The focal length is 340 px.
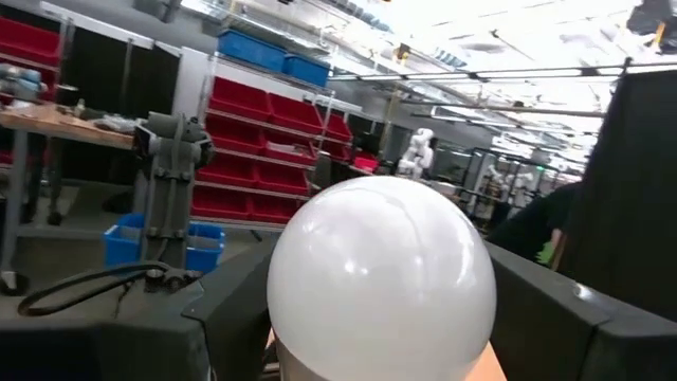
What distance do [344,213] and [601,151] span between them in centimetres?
136.7

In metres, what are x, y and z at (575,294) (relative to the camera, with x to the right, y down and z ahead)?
(0.047, 0.021, 0.068)

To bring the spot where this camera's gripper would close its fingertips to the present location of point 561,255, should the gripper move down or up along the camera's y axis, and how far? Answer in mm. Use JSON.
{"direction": "down", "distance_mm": 204}

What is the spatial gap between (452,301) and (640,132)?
4.405 ft

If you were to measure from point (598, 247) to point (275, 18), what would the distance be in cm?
316.3

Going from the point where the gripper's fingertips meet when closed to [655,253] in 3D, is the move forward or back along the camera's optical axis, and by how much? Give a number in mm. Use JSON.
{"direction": "forward", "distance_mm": 853}

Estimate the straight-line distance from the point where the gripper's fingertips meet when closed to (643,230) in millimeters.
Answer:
1250

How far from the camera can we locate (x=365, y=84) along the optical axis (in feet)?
16.160

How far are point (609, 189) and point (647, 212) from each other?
12.0 cm

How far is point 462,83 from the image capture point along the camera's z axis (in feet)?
16.482

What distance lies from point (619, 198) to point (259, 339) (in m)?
1.323

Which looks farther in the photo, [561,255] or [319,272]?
[561,255]

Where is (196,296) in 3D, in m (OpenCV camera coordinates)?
(-0.028, 0.020, 0.067)

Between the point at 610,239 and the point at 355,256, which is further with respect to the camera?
the point at 610,239

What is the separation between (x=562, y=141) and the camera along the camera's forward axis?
4.884 meters

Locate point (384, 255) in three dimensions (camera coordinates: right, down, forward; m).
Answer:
(0.010, 0.014, 0.076)

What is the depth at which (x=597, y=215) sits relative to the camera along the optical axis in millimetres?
1108

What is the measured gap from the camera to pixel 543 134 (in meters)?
4.956

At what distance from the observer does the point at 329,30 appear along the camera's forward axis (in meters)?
3.520

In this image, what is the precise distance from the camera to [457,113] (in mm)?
5061

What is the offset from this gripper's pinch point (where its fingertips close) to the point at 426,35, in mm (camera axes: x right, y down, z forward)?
(1207, -2223, 4690)

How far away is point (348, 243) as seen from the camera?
0.255ft

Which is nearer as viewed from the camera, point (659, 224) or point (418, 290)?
point (418, 290)

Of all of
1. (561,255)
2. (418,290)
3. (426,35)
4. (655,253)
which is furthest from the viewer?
(426,35)

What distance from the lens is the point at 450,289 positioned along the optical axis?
0.075 meters

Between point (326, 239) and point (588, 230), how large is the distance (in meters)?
1.336

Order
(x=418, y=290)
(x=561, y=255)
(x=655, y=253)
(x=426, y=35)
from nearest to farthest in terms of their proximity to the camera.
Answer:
(x=418, y=290), (x=655, y=253), (x=561, y=255), (x=426, y=35)
